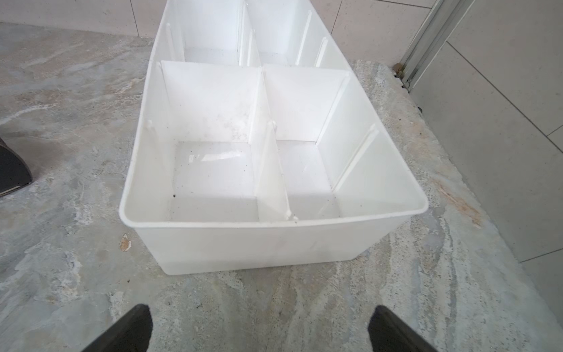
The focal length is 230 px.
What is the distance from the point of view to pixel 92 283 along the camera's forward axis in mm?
141

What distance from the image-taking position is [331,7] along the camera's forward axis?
0.372 m

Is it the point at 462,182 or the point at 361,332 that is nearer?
the point at 361,332

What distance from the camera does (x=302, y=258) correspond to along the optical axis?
167 millimetres

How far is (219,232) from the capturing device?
107 mm

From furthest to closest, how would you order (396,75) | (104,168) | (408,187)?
(396,75)
(104,168)
(408,187)

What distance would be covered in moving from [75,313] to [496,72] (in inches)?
19.29

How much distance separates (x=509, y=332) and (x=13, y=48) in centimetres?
60.3

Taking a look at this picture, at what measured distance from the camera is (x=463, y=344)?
17.8 cm

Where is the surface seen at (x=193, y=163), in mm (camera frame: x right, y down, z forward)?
(-87, -11, 213)

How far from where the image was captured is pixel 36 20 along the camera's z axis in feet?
0.995

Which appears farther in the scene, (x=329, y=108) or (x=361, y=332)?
(x=329, y=108)

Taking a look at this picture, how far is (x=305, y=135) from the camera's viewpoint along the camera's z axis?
0.838ft

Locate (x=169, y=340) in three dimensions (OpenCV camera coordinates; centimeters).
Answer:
(-7.1, 9.7, 13.4)

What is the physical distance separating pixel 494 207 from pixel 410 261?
18.8 cm

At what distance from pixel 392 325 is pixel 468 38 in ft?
1.393

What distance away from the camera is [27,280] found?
134 mm

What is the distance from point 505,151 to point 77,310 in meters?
0.451

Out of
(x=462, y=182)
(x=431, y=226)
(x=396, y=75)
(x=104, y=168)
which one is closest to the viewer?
(x=104, y=168)

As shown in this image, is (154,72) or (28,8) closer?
(154,72)

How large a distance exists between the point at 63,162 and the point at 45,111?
0.080m

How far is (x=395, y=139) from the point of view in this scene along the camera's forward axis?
1.007ft

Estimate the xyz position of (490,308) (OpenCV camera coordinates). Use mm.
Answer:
(168, 100, 199)
